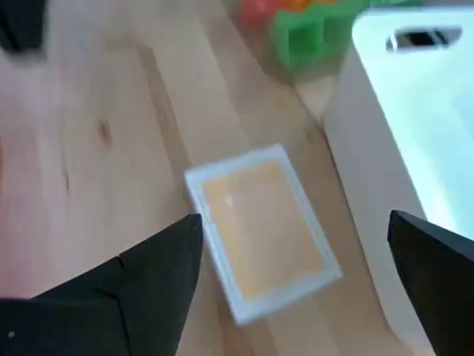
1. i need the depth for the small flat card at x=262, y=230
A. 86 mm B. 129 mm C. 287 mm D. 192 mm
D
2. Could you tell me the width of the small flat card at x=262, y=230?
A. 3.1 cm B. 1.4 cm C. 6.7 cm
C
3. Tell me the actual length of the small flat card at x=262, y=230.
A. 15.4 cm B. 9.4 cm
B
